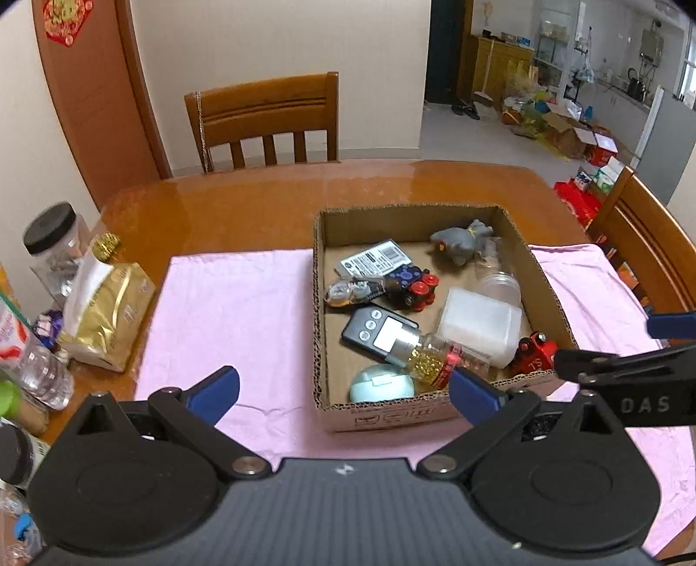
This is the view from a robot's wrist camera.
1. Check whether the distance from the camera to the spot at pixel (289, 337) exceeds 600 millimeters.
no
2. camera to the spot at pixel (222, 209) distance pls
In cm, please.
50.7 centimeters
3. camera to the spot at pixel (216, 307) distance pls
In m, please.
0.379 meters
